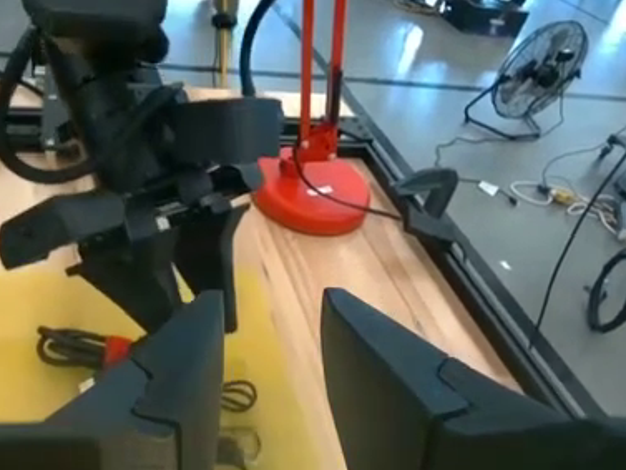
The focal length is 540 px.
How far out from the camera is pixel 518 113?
10.333 ft

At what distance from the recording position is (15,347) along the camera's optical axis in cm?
40.1

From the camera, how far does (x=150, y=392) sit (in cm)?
6.2

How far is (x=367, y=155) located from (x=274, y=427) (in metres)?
0.44

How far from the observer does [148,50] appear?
0.26 metres

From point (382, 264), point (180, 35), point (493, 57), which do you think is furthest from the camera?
point (493, 57)

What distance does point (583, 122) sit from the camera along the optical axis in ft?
11.27

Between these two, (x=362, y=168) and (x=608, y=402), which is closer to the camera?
(x=362, y=168)

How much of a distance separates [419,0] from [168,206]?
486.2 cm

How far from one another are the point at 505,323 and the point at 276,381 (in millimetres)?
250

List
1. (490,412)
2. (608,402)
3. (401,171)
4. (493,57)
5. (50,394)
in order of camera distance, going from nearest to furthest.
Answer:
(490,412), (50,394), (401,171), (608,402), (493,57)

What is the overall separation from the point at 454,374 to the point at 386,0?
493.3 cm

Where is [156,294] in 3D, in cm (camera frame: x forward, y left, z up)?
(27.1, 8.1, -3.1)

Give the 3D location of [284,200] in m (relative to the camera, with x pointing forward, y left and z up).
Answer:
(0.608, 0.034, 0.039)

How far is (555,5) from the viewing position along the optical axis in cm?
489.2

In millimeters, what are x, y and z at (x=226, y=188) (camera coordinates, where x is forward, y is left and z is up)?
(340, 56, 30)

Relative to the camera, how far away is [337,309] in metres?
0.10

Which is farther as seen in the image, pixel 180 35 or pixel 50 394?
pixel 180 35

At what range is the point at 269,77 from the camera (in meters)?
2.89

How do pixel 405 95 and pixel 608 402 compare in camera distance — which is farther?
pixel 405 95

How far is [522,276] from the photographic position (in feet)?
6.99

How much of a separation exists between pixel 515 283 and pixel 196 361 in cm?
215.9

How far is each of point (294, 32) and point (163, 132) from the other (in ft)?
11.33
